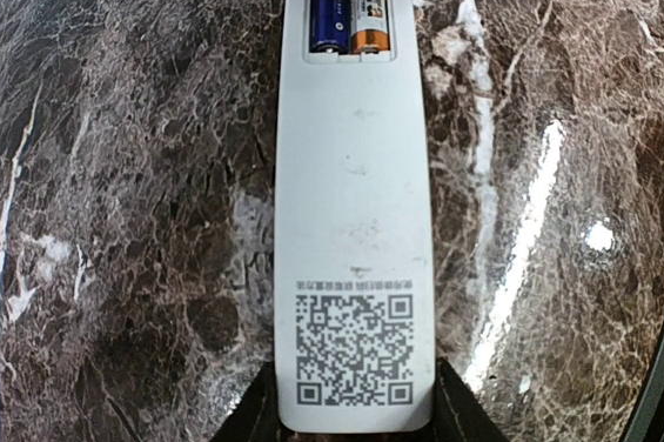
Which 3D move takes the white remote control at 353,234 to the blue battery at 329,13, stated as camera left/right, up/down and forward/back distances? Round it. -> 0 inches left, 2 inches up, 1 inch forward
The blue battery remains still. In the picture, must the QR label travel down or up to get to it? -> up
